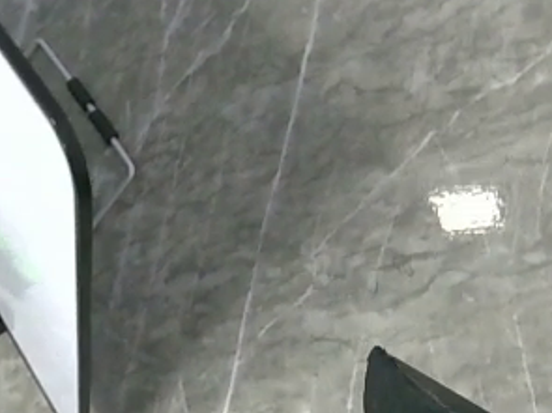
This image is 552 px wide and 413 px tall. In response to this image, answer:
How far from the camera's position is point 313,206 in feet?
1.403

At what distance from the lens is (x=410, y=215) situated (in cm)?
39.9

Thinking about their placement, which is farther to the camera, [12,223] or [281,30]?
[281,30]

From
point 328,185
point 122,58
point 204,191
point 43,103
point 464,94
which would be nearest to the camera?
point 43,103

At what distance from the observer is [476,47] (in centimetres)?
39.2

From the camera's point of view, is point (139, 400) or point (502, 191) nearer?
point (502, 191)

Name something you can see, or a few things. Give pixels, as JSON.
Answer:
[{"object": "wire stand", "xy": [100, 128]}]

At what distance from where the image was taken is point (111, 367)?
493mm

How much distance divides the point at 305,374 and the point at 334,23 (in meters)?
0.199

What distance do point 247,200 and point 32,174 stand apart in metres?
0.174

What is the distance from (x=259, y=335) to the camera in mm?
437

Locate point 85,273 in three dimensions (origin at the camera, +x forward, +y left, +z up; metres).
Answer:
(0.304, 0.081, -0.028)

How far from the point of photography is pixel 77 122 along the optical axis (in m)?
0.527

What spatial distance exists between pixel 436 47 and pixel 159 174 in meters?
0.189

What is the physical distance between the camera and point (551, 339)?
360mm

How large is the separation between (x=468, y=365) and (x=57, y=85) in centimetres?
35.0

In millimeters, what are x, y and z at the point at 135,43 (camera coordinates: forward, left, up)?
(506, 96, 111)

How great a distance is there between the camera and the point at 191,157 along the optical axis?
1.553 feet
